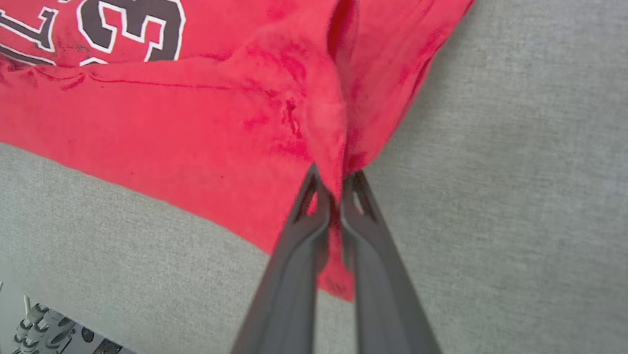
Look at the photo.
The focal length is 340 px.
Depth estimate for point (495,261), please. Measure in cm. Leave out the unit. 14.6
closest to cam between point (79,269) and point (518,210)? point (518,210)
Point (390,30) or point (172,331), which one's closer? point (390,30)
Estimate the camera's range to point (568,302). Measure in cm. Leave out the unit. 13.9
How far is point (524,60) away from point (172,331), in cm? Leave out the unit. 23.9
what depth is point (524,60) at
Measure in cm. Leave out the unit. 13.8
I'm wondering how far point (518,210) is from point (495,261). Measure in cm. Leave out the unit. 2.5
